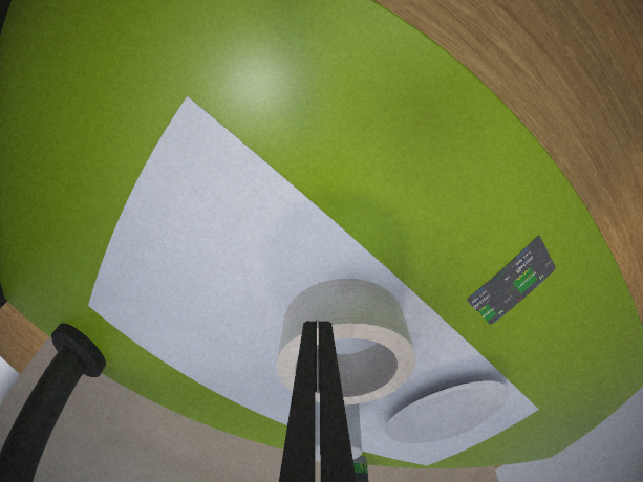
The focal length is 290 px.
(1) What distance is there between the plate at pixel <447, 413> and the surface at <606, 157> (meters)? Round it.
Solution: About 1.44 metres
(2) What distance is the plate at pixel <447, 413> from the camera at (meters)? Round it.
Solution: About 0.32 metres
(3) Estimate the distance from the camera to the surface at <483, 291>. I need it in meters. Round it.
Solution: About 0.22 metres
(4) Can you see whether the bottle at pixel <361, 473> or the surface at <179, 124> is farther from the camera?
Solution: The bottle at pixel <361, 473>
(5) Work out how far the card at pixel <513, 282> is from the camera's viewpoint. I need it in meters. Round it.
Solution: About 0.22 metres
(6) Which is further off, the surface at <594, 85> or the surface at <606, 157>?
Solution: The surface at <606, 157>
